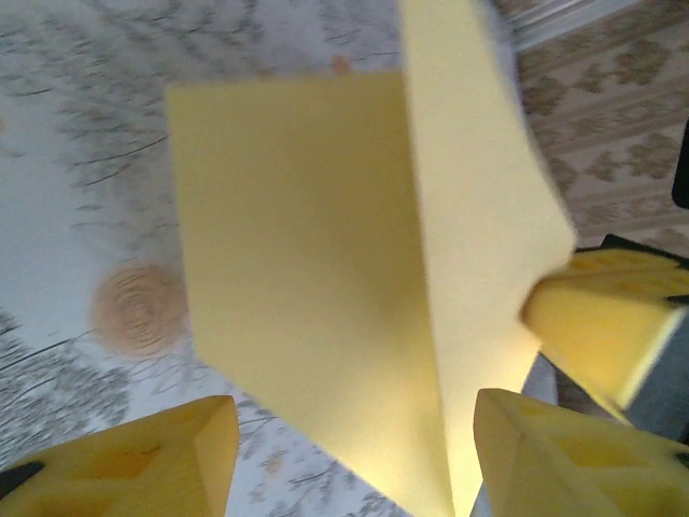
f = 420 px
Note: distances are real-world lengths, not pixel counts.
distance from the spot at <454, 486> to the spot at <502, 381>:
4.5 cm
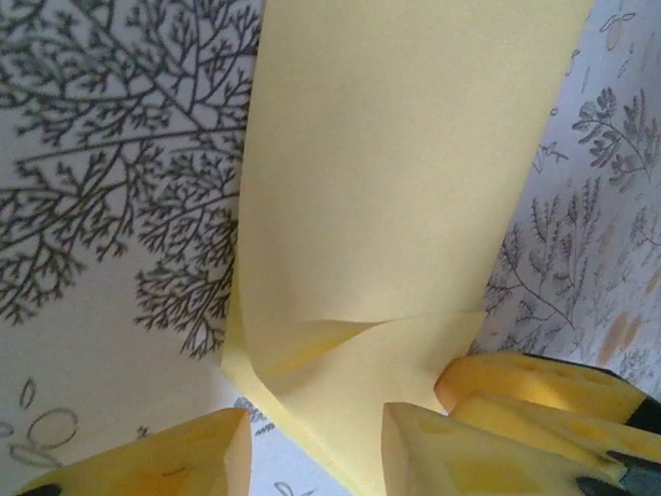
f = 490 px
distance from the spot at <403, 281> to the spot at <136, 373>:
6.9 cm
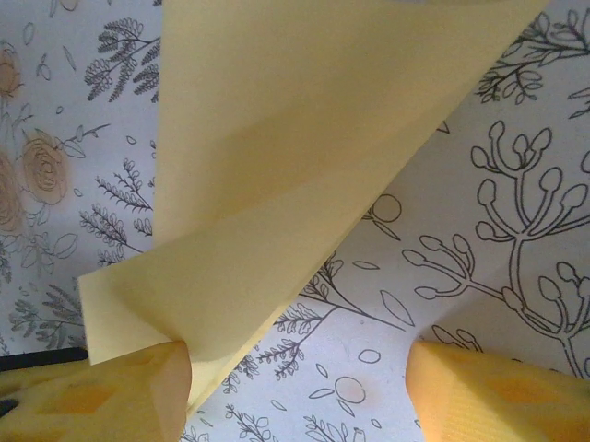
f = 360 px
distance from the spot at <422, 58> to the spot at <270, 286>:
6.7 cm
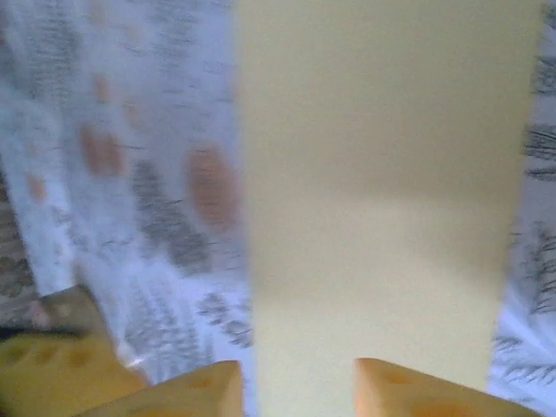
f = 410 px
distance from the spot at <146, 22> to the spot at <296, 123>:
10.4 cm
